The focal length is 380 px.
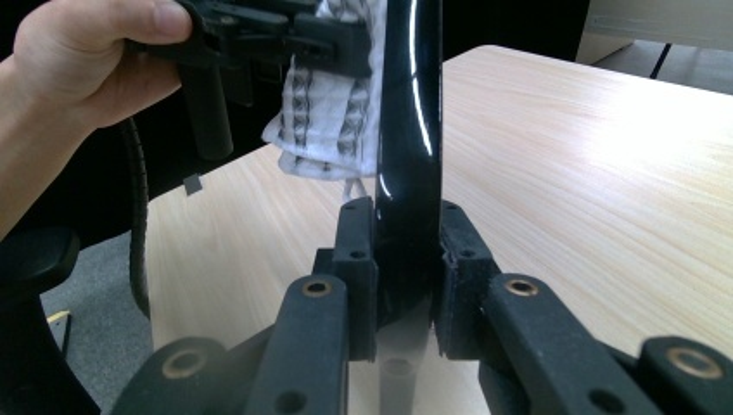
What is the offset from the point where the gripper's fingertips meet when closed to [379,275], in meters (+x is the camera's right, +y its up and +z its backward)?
(-0.006, -0.009, 0.028)

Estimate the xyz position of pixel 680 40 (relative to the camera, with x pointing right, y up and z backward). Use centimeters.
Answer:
(114.3, 60.4, -135.7)

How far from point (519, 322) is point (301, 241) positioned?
0.321 m

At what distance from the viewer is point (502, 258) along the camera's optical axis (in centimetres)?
30.0

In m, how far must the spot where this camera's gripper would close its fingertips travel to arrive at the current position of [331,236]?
0.258

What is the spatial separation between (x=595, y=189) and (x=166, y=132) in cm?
96.3

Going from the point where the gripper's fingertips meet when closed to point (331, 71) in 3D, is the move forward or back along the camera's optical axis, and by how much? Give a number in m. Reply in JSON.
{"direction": "forward", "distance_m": 0.072}

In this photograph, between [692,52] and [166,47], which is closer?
[166,47]

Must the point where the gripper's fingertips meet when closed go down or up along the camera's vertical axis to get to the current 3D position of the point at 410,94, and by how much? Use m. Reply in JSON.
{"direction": "up", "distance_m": 0.031}

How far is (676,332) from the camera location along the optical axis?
0.753 feet

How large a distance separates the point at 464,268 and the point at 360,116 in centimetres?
13.1

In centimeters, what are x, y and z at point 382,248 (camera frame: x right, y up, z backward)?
(0.4, -0.9, -8.3)

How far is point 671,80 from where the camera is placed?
1.588 meters

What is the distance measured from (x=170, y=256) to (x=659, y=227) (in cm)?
45.1

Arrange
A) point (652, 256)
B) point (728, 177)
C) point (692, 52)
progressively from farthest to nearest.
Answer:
1. point (692, 52)
2. point (728, 177)
3. point (652, 256)

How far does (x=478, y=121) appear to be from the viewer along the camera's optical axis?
0.461 metres

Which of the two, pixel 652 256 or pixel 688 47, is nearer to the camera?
pixel 652 256

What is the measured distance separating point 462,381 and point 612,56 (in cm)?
215.0

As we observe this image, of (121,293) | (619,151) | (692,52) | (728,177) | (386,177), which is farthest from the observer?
(692,52)

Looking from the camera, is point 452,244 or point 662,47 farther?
point 662,47

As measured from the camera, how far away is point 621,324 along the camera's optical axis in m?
0.240

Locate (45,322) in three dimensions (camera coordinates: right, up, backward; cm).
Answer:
(-32.5, -11.8, -37.9)

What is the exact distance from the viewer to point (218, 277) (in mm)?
358

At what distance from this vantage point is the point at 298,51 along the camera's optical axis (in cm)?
17.8

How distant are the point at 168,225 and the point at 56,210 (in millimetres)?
997

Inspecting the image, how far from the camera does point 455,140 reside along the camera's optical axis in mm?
441

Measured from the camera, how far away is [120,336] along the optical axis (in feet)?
4.083
